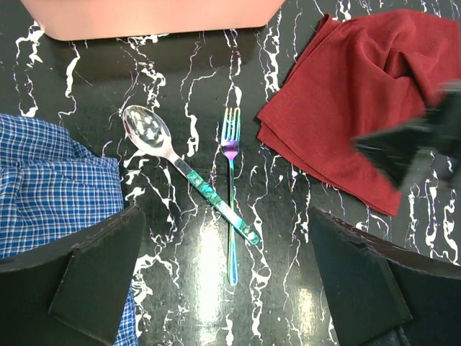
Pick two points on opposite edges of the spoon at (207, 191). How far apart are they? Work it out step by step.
Actual span ≈ 21.2 cm
Opposite edges: (125, 109), (258, 242)
Span in pixels = √((258 − 125)² + (242 − 109)²) = 188 px
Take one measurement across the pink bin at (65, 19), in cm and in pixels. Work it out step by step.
Actual span ≈ 26.9 cm
Opposite edges: (35, 20), (269, 20)
Span in pixels = 269 − 35 = 234 px
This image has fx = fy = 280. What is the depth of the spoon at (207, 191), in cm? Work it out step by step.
Distance = focal length × actual span / span in pixels = 280 × 21.2 / 188 = 31.6 cm
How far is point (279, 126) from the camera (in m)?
0.372
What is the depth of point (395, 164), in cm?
26.4
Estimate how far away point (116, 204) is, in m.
0.274
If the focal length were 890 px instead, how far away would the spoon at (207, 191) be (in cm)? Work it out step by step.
Distance = focal length × actual span / span in pixels = 890 × 21.2 / 188 = 100.4 cm
